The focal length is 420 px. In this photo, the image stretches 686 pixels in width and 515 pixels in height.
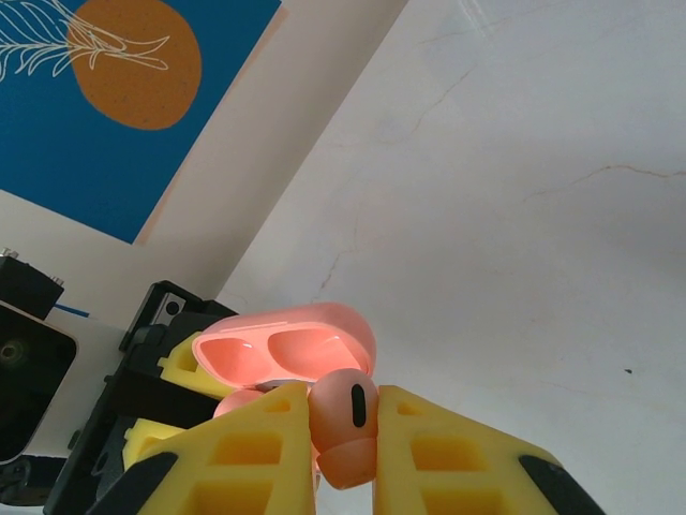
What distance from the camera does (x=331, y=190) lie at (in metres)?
0.55

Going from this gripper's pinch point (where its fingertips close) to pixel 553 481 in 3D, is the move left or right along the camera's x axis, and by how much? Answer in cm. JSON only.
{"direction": "right", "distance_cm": 2.7}

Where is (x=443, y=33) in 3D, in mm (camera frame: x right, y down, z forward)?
(130, -278, 523)

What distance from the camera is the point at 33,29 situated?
1.553ft

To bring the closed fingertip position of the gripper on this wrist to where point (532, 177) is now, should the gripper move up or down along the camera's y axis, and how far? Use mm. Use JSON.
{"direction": "up", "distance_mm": 100}

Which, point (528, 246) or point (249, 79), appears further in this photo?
point (249, 79)

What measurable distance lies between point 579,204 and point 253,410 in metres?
0.32

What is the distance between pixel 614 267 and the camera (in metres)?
0.28

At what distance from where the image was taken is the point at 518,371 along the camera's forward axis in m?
0.30

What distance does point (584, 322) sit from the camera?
283 millimetres

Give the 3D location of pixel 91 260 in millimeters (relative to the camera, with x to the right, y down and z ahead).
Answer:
(-353, 6, 594)

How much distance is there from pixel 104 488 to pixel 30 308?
65mm

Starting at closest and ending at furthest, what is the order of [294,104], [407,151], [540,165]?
[540,165]
[407,151]
[294,104]

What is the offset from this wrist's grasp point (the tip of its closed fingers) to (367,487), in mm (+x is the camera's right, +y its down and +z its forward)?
(21, 157, 250)

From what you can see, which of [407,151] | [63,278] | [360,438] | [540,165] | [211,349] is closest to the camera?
[360,438]

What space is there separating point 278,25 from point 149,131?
0.24 metres

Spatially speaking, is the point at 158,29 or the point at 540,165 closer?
the point at 540,165

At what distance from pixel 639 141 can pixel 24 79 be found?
62.7cm

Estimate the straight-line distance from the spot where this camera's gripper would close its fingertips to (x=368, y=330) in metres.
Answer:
0.02

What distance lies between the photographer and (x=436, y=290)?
37.5 centimetres

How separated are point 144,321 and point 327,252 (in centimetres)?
33.0

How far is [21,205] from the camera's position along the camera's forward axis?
52.9 centimetres

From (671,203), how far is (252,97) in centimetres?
53.6

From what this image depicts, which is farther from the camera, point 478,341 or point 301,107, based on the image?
point 301,107

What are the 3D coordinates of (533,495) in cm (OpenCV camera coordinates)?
(2.5, 3.1, 5.4)

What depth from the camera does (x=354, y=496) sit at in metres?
0.35

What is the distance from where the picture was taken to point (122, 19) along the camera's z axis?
0.51 m
